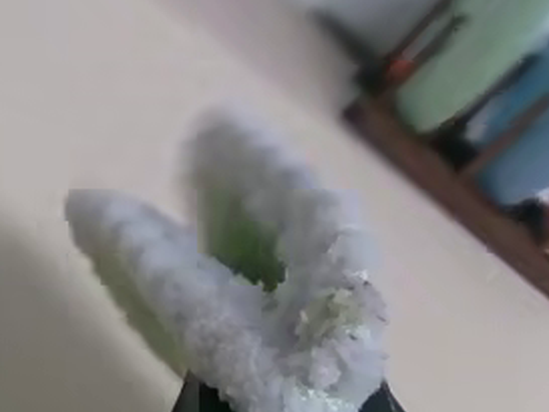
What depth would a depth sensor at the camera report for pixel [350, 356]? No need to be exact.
70 millimeters
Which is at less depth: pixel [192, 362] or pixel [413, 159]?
Pixel [192, 362]
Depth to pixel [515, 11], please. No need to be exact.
454 millimeters
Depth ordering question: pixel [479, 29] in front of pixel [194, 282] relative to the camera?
No
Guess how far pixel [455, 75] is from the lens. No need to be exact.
477 millimeters
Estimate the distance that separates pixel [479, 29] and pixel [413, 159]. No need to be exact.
84 millimeters
